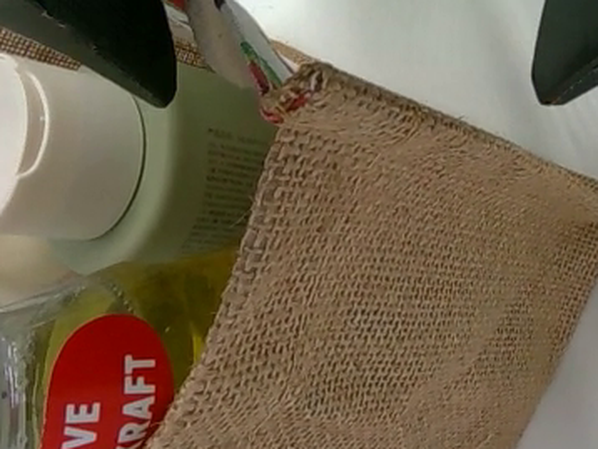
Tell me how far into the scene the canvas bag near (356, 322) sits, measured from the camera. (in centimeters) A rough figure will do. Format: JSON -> {"estimate_cm": 13}
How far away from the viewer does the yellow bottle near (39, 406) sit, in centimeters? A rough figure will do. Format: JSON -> {"estimate_cm": 11}
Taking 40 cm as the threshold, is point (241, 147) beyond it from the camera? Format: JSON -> {"estimate": false}
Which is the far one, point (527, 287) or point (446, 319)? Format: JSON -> {"estimate": "point (527, 287)"}
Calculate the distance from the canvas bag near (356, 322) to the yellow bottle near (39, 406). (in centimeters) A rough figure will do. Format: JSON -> {"estimate_cm": 6}
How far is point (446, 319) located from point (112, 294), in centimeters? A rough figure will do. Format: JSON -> {"estimate_cm": 8}
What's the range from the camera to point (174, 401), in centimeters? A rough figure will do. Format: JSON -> {"estimate_cm": 11}
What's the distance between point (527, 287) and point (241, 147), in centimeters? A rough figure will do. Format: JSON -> {"estimate_cm": 9}
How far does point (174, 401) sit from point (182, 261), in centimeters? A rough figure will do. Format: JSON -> {"estimate_cm": 4}
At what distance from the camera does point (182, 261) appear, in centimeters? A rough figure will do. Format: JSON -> {"estimate_cm": 14}
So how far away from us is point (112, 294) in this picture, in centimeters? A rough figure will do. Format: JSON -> {"estimate_cm": 13}
